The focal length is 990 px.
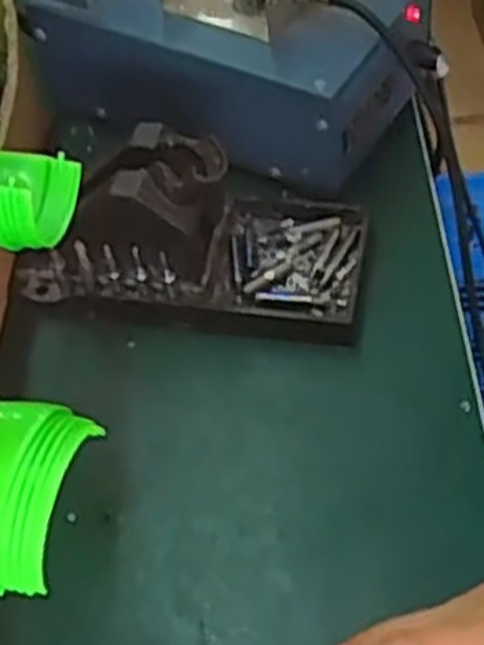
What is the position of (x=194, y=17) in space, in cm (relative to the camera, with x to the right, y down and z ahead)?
(-2.3, -15.1, 49.5)

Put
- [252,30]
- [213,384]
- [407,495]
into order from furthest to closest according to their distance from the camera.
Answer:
[252,30] → [213,384] → [407,495]

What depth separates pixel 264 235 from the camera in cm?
48.1

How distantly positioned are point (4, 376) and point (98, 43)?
0.579 ft

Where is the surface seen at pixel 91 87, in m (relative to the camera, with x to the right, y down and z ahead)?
(-0.079, -0.124, 0.532)

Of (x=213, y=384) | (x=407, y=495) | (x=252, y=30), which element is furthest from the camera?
(x=252, y=30)

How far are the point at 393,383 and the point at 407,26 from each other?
0.185 m

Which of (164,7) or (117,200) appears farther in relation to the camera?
(164,7)

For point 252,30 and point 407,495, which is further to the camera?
point 252,30

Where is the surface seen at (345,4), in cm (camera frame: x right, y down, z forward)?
(4.9, -15.1, 47.0)

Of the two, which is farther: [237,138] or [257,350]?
[237,138]

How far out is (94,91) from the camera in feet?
1.751

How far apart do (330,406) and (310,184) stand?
12.5cm

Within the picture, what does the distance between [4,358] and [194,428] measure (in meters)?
0.095

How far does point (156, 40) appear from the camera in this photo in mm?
483

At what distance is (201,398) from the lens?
0.435 meters

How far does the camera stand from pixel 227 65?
18.29 inches

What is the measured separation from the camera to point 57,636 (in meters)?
0.367

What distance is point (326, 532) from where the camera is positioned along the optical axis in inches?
15.15

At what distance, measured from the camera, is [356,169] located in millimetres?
485

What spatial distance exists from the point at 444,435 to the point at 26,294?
0.201m

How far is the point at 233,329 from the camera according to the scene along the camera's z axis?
448 mm

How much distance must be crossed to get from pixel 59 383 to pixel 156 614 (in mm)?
120
